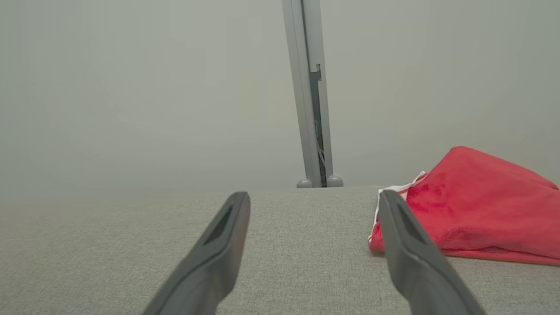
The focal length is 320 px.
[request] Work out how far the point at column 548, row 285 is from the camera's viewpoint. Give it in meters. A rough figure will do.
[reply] About 0.24 meters.
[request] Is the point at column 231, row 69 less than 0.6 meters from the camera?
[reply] No.
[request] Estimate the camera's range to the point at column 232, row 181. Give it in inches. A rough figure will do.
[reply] About 33 inches.
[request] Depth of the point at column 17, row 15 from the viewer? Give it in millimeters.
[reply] About 746 millimeters.
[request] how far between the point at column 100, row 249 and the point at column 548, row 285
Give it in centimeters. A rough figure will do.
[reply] About 45 centimeters.
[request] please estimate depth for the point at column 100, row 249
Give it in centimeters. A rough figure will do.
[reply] About 39 centimeters.
